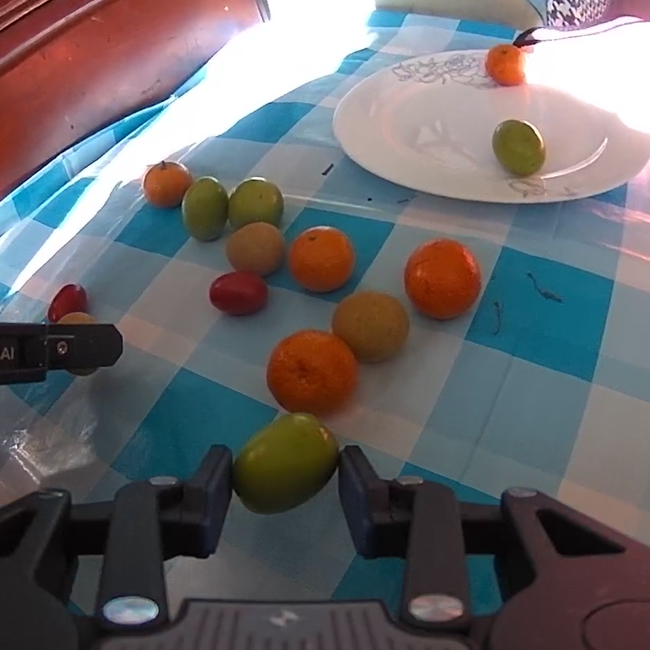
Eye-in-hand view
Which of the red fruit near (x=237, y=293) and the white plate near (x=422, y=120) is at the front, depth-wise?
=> the red fruit
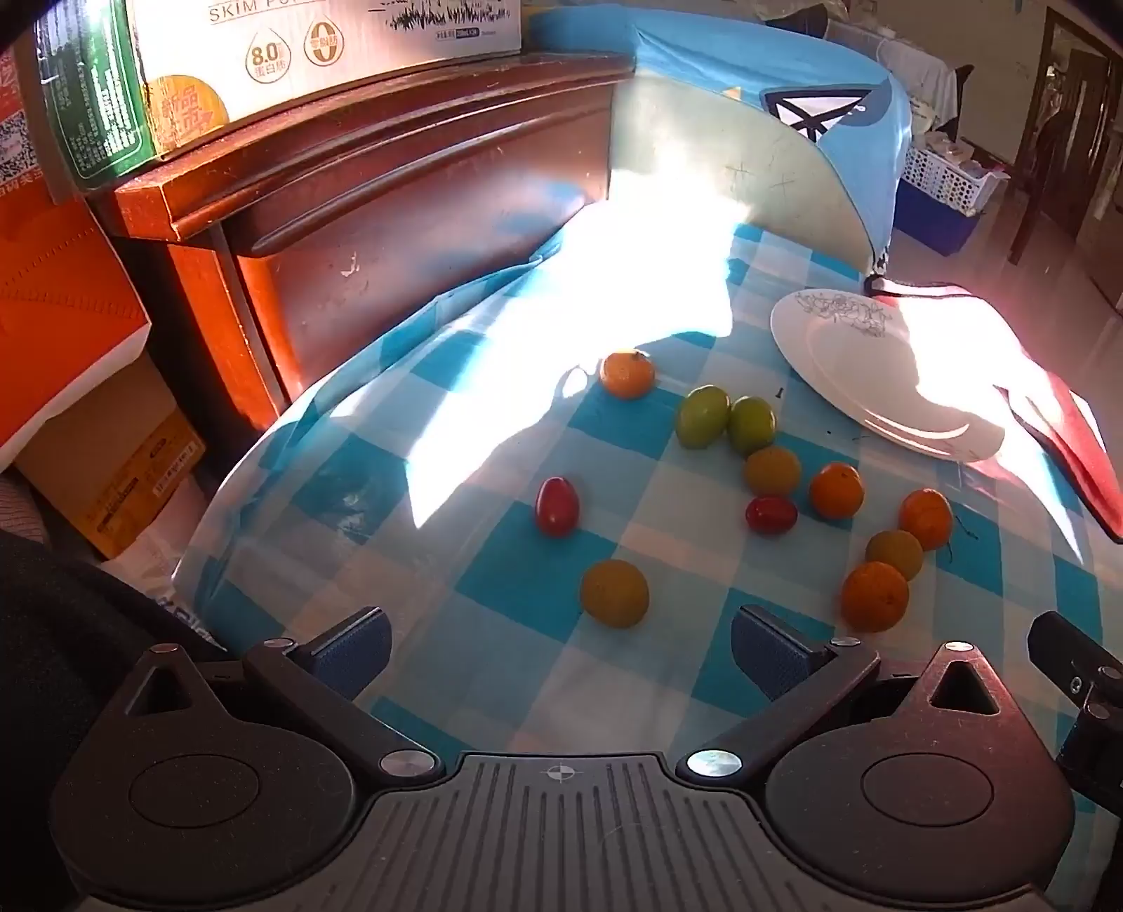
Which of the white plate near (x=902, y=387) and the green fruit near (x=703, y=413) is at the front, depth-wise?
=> the green fruit
